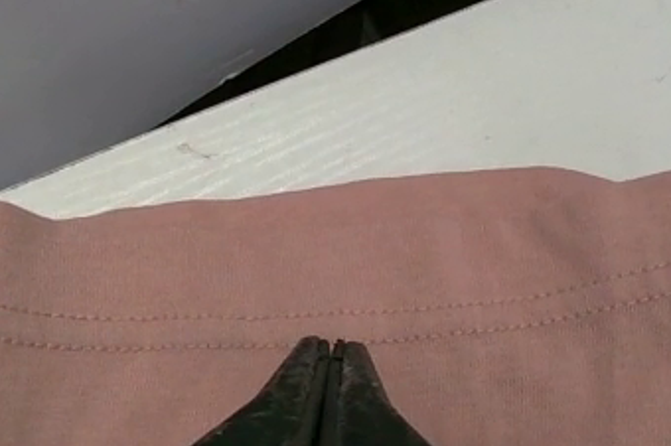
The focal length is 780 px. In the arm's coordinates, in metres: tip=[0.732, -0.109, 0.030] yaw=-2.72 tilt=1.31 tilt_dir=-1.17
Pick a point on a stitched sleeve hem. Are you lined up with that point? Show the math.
Stitched sleeve hem: pixel (336, 255)
Going straight down, the gripper lands at: (332, 359)
Offset right in the image ≈ 0.000 m
Offset up in the image ≈ 0.023 m
Image right, in the arm's axes = (cos(yaw), sin(yaw)) = (cos(-2.72), sin(-2.72)) = (-0.912, -0.409)
Image up, in the arm's axes = (-sin(yaw), cos(yaw)) = (0.409, -0.912)
Move = offset right · image right + offset up · image up = 0.000 · (-0.912, -0.409) + 0.023 · (0.409, -0.912) = (0.009, -0.021) m
Goal = tip + move = (0.732, -0.109) + (0.009, -0.021) = (0.741, -0.130) m
Length of the move = √(0.009² + (-0.021)²) = 0.023 m
Lined up (within 0.02 m)? 0.023 ≥ 0.02, so no
